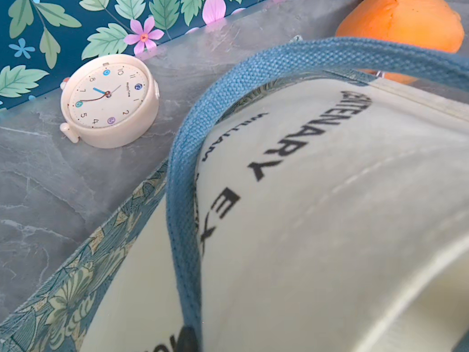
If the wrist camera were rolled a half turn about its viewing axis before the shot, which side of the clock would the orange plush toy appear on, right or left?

left

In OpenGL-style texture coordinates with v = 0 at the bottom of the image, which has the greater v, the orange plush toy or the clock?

the orange plush toy

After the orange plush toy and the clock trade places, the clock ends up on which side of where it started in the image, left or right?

right

